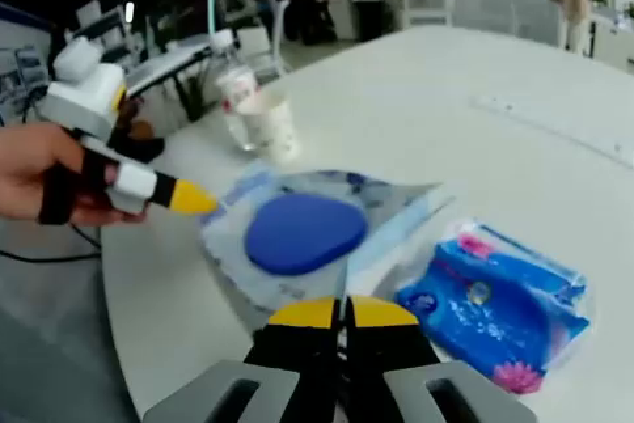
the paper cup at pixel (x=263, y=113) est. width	5.7cm
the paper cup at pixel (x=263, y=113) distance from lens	30.3cm
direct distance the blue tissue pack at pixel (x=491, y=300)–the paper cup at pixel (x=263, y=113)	28.7cm
